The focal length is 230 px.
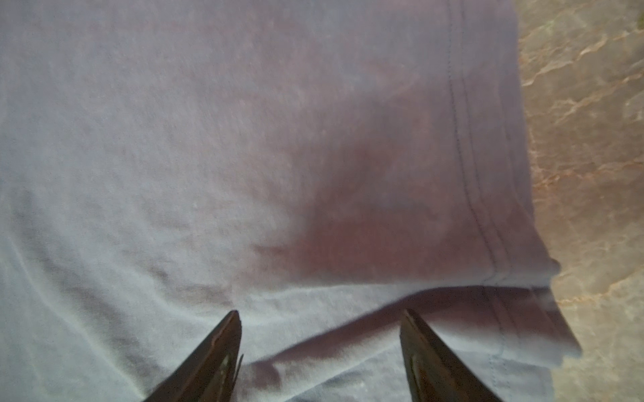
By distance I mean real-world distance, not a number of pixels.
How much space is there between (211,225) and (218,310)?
52mm

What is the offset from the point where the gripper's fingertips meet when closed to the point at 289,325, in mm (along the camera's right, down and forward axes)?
(-17, 28, 51)

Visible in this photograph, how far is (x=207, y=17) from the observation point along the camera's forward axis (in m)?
0.138

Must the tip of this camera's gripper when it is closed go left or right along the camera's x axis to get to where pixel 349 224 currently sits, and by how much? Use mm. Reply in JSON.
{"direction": "right", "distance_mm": 20}

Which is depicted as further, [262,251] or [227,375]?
[262,251]

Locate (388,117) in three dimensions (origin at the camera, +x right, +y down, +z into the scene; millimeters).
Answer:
(40, -42, 128)

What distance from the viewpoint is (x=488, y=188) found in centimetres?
12.5

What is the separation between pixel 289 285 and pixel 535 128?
0.161 metres

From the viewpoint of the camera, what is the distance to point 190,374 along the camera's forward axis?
63 millimetres

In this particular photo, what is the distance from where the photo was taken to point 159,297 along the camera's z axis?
145mm

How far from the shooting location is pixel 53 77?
0.152 meters

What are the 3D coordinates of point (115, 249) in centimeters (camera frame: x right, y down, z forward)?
(-13.0, 3.2, 14.5)

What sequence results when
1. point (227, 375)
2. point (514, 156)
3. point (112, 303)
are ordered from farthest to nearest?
1. point (112, 303)
2. point (514, 156)
3. point (227, 375)

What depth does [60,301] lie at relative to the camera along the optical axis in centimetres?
15.5

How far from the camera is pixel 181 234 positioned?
0.459ft

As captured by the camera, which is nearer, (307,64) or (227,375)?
(227,375)

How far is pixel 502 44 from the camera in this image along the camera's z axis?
12.2 cm

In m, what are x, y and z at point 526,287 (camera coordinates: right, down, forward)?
(0.115, 0.047, 0.124)

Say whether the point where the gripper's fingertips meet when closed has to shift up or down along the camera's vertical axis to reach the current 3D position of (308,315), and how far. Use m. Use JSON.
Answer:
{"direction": "down", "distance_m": 0.021}

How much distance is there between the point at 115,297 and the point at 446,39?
25.1cm

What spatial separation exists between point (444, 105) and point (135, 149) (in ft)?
0.615

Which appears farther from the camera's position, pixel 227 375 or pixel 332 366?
pixel 332 366

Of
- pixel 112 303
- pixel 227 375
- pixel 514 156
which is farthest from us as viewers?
pixel 112 303

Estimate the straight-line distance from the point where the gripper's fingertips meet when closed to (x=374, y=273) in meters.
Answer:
0.053

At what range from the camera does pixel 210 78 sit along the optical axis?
0.138 m

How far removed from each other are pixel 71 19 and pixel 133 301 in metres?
0.180

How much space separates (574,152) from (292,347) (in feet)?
0.631
